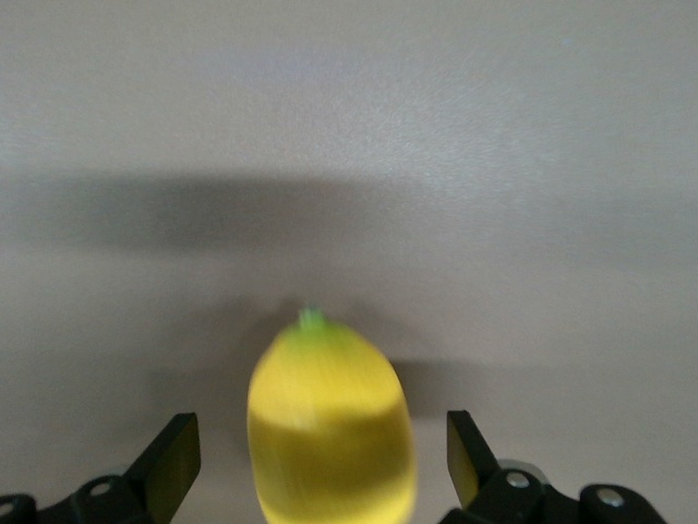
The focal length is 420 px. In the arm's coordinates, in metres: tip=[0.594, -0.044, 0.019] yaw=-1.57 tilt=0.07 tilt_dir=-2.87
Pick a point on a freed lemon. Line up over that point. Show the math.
Freed lemon: at (331, 426)
Spot straight below the gripper: (323, 417)
Offset right in the picture: about 0.003 m
Offset up in the picture: about 0.015 m (measured in the arm's xy plane; from this camera angle, the point appears below the landing spot)
Picture right, in the arm's axes = (cos(yaw), sin(yaw)) = (cos(-1.57), sin(-1.57)) = (0.001, -1.000)
Picture up, in the arm's axes = (-sin(yaw), cos(yaw)) = (1.000, 0.001)
Move = offset right * picture right + offset up * picture up = 0.003 * (0.001, -1.000) + 0.015 * (1.000, 0.001) = (0.015, -0.003) m
Goal = tip + move = (0.594, -0.044) + (0.015, -0.003) = (0.609, -0.047) m
Distance to move = sqrt(0.015^2 + (-0.003)^2) = 0.015 m
Lined up to begin with (within 0.02 m)? 0.015 < 0.02, so yes
